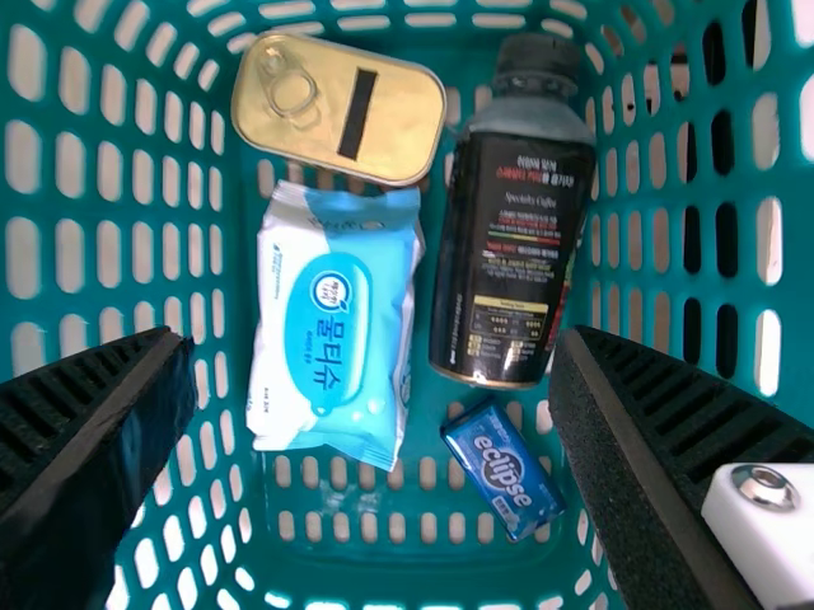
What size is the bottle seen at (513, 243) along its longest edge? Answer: 169 mm
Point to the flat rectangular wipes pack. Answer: (335, 334)
